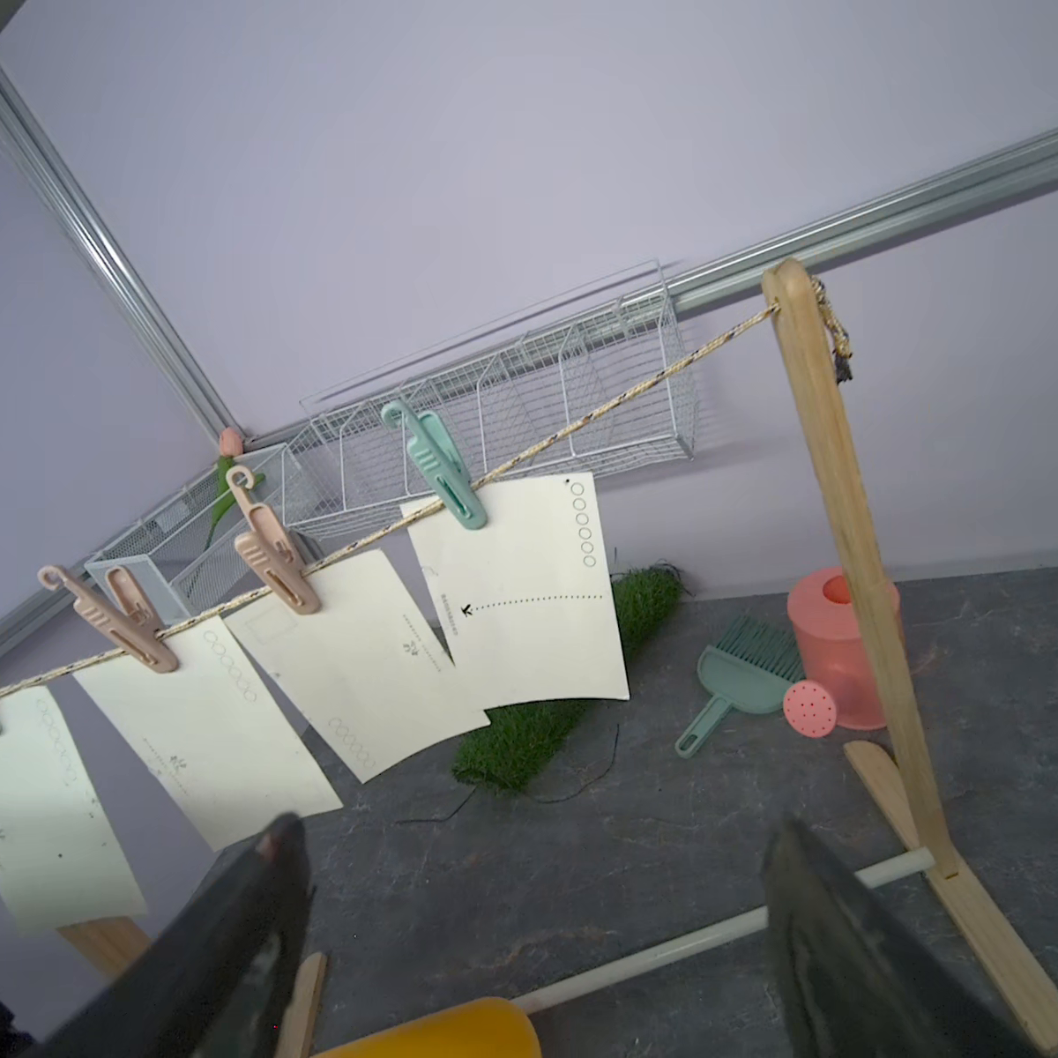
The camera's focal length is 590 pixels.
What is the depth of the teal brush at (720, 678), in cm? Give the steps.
Real span ≈ 9.2 cm
Opposite edges: (700, 658), (756, 714)
Span in the image = √((756 - 700)² + (714 - 658)²) = 79 px
Distance = focal length × real span / span in the image = 590 × 9.2 / 79 = 68.7 cm
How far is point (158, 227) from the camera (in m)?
0.829
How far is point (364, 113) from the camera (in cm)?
63.6
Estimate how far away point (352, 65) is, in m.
0.616
